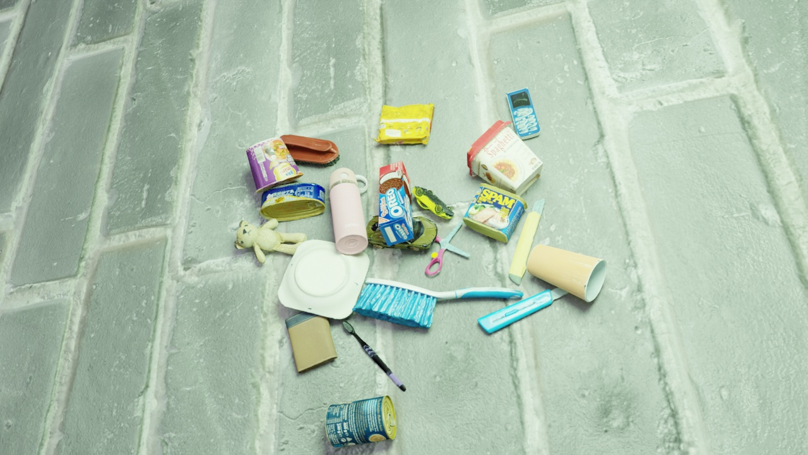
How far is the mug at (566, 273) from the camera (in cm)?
103.8
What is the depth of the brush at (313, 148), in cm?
132.4
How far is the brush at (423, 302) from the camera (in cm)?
109.7
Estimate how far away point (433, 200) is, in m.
1.175
